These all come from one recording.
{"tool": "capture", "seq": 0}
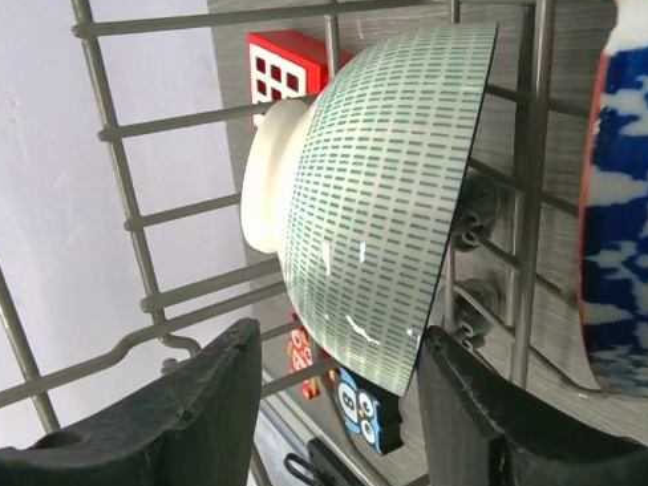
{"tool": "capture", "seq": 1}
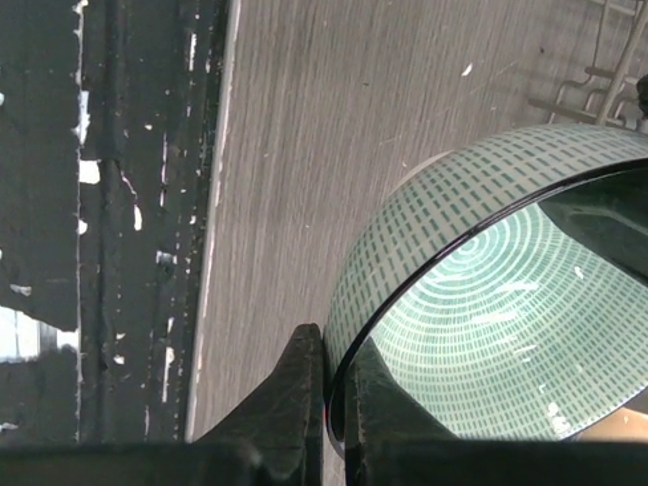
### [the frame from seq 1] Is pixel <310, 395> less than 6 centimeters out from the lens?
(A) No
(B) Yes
A

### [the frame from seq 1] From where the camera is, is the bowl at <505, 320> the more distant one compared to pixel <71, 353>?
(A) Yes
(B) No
B

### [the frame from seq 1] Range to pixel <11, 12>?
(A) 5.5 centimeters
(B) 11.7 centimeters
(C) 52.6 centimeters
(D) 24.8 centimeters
D

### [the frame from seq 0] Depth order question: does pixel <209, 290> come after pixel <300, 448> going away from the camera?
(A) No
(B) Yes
A

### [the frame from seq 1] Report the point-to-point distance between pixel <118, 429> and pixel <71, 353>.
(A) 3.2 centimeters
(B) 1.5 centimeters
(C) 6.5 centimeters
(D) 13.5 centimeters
C

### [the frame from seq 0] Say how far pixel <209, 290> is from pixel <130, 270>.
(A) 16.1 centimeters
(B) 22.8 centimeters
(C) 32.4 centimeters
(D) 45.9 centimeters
D

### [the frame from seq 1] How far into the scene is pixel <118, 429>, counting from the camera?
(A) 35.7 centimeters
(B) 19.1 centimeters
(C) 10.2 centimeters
A

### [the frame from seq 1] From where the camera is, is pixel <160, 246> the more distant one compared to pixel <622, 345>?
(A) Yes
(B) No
A

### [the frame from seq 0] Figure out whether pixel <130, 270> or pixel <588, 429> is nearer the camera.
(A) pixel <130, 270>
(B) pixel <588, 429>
B

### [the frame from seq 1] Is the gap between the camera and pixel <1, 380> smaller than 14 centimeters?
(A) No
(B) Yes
A

